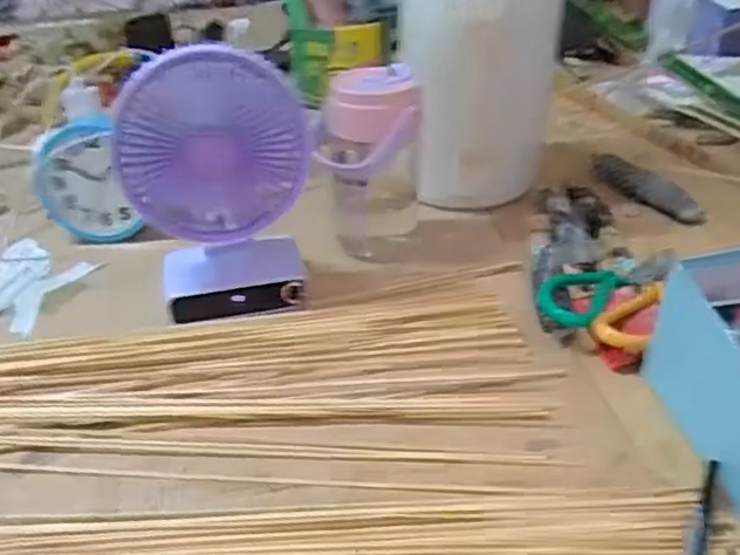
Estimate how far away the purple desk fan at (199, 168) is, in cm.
59.5
